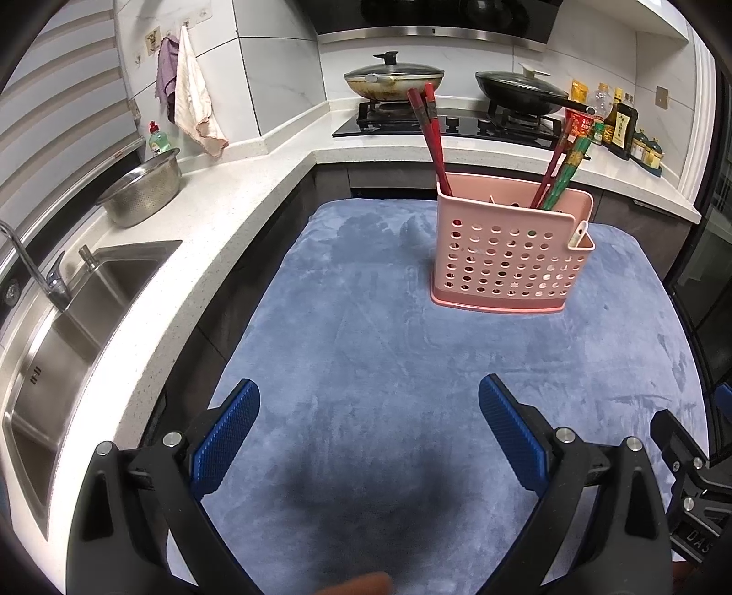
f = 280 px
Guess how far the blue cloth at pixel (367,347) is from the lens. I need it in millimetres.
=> About 311 mm.
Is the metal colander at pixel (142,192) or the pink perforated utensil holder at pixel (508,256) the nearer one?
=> The pink perforated utensil holder.
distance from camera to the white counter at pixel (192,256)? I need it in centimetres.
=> About 37 cm.
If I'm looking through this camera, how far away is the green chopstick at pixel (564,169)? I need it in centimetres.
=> About 22 cm.
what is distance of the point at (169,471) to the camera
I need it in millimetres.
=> About 47 mm.
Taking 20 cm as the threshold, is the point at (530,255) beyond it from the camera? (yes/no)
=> Yes.
